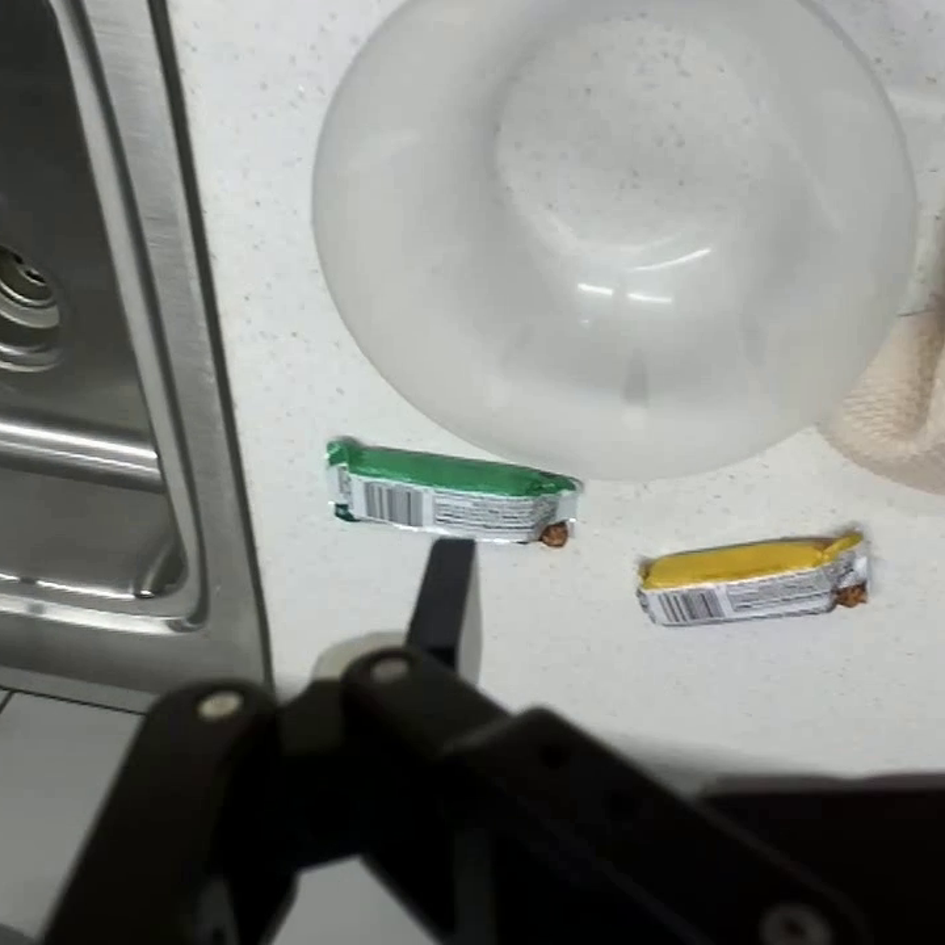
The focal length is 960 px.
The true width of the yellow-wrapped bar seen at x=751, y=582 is 4cm.
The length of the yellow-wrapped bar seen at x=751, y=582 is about 12cm.
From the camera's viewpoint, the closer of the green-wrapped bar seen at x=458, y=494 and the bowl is the bowl.
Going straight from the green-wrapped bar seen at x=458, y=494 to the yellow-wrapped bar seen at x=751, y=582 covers 16cm.
